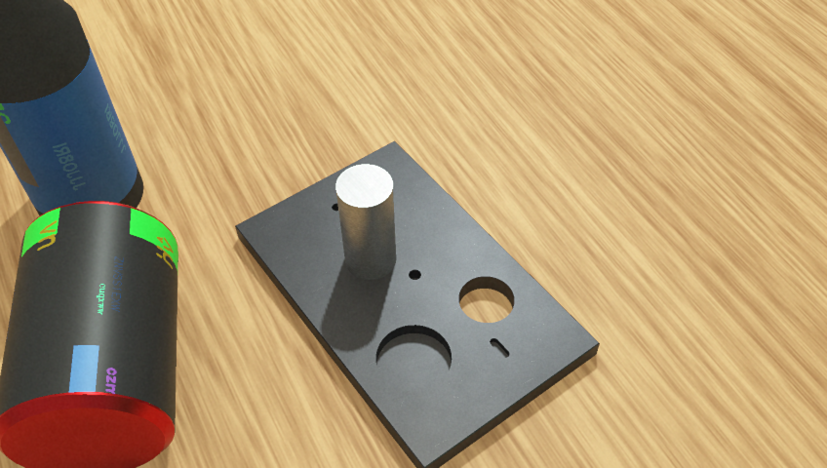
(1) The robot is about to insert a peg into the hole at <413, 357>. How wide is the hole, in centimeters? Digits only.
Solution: 3.7
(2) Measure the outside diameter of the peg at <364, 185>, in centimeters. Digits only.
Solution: 2.8
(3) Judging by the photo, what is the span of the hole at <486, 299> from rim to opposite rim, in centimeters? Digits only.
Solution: 2.9
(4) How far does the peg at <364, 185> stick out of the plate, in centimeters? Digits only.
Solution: 6.0
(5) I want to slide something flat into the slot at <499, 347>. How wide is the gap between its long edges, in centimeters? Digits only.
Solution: 0.5
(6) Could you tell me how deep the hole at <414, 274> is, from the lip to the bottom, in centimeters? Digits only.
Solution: 0.8
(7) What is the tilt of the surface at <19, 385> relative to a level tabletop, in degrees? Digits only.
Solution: 28
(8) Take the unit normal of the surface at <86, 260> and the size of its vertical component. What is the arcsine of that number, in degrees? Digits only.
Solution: 79
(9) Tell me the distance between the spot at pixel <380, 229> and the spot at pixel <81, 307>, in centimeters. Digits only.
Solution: 14.1
